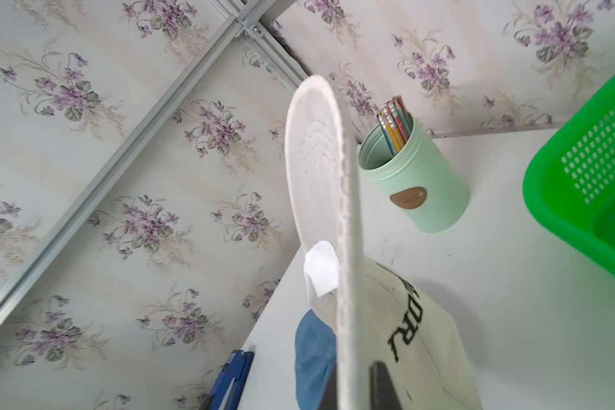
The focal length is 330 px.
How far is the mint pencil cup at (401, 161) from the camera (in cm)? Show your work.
Physical size ≈ 18.3 cm
Endpoints: (375, 126), (449, 226)
Apparent size = √((449 - 375)² + (226 - 126)²) = 124 px
Distance = focal length × physical size / apparent size = 330 × 18.3 / 124 = 48.7 cm
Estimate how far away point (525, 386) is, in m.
0.334
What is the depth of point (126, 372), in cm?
63.9
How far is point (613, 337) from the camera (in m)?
0.309
